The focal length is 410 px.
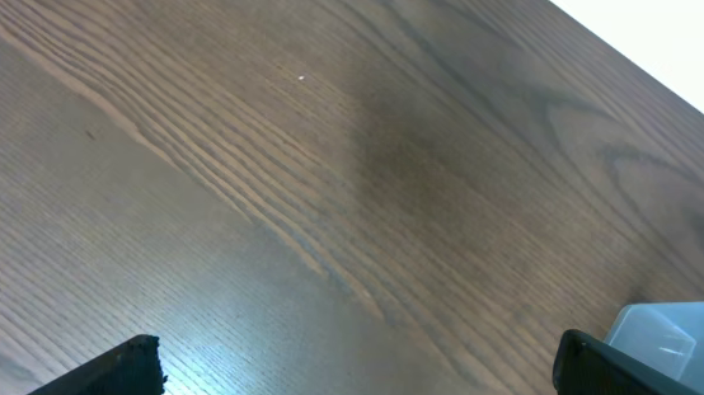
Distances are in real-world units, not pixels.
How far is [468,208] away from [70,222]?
1.100 feet

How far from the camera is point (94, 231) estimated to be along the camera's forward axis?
0.331 metres

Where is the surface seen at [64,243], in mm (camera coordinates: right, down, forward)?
(-232, 37, 326)

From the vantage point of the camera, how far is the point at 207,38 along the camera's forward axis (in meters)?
0.371

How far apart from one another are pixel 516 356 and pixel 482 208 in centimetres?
13.1

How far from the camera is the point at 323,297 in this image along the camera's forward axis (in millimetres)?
343

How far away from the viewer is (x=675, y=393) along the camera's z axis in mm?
64

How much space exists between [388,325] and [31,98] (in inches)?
14.02

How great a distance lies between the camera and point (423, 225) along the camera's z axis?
1.193 feet

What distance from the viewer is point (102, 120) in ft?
1.140

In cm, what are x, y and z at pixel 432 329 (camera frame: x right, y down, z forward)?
(6.8, 11.3, 34.8)

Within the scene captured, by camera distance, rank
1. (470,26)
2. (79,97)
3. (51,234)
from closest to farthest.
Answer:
(51,234), (79,97), (470,26)

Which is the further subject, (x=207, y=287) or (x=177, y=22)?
(x=177, y=22)

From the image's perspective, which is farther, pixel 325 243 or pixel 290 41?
pixel 290 41

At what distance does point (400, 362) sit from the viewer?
340 mm

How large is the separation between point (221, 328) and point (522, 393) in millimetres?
260

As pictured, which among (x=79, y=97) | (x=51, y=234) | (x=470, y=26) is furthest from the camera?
(x=470, y=26)

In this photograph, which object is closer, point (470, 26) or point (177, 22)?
point (177, 22)

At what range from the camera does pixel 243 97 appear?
0.366 meters

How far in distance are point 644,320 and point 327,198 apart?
0.304 meters

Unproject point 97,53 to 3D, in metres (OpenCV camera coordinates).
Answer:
(-0.221, -0.125, 0.357)

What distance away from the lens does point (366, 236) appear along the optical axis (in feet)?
1.168

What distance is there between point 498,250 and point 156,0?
0.380 m
